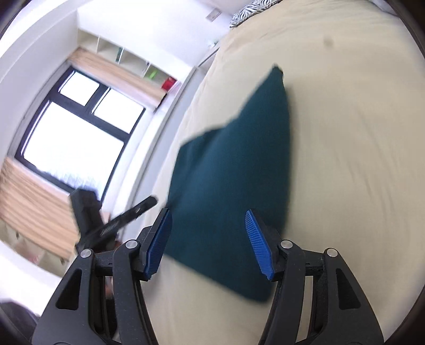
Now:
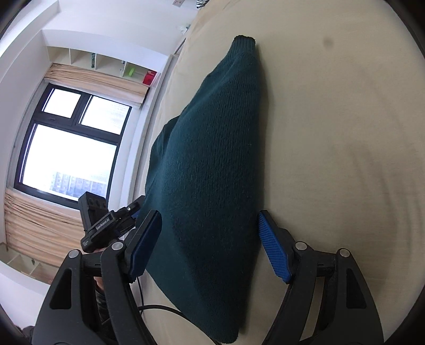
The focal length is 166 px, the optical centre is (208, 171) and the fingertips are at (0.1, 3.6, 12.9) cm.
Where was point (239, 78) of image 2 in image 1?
[274, 104]
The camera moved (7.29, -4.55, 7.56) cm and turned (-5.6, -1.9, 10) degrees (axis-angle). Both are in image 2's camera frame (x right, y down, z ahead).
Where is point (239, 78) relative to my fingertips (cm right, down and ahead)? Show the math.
Same point in image 1: (274, 104)
Lens distortion: too large to triangulate
Estimated depth ≈ 13.8 cm
Right of the camera ≈ 3.0 cm
Down from the camera ≈ -8.9 cm
Offset = (right, down, depth) - fingertips = (3.0, -8.9, 13.8) - (0.1, 3.6, 12.9) = (2.9, -12.5, 0.9) cm
Is that point where the fingertips would close? no
